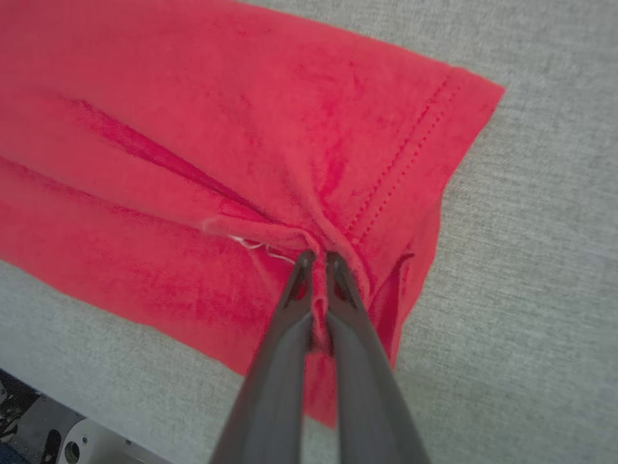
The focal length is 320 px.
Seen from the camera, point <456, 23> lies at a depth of 11.5 centimeters.
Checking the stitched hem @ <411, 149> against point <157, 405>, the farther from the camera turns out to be point <157, 405>.
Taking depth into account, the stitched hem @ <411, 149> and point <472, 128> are 2.1 centimeters apart.
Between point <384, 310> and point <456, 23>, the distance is 10.8 centimeters.
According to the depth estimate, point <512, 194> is 10.9 centimeters from the camera.
